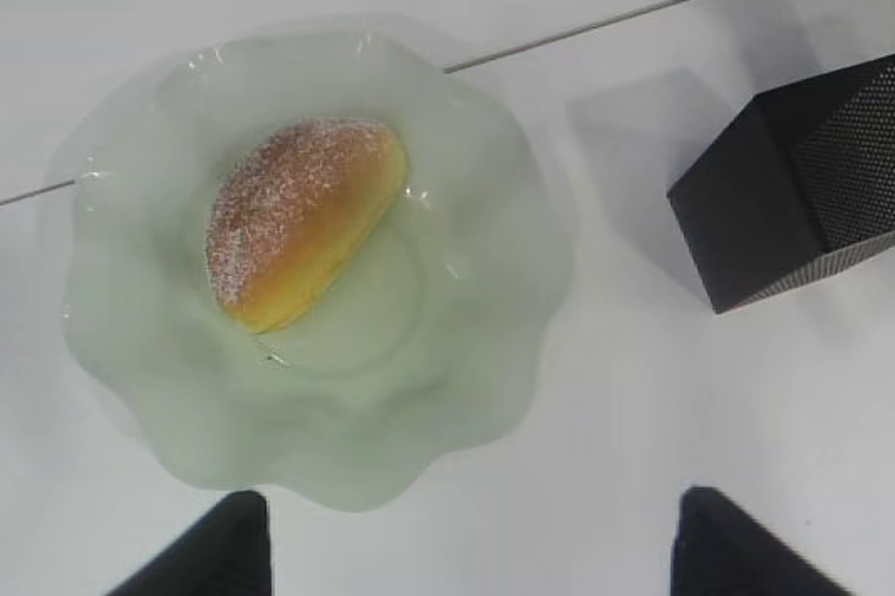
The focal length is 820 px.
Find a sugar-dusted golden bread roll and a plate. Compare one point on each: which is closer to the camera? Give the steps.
Sugar-dusted golden bread roll: at (307, 198), depth ≈ 35.5 cm
Plate: at (411, 362), depth ≈ 40.9 cm
Comparison: 35.5 < 40.9
Answer: sugar-dusted golden bread roll
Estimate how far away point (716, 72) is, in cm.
46.1
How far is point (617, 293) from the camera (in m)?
0.429
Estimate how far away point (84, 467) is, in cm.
38.8
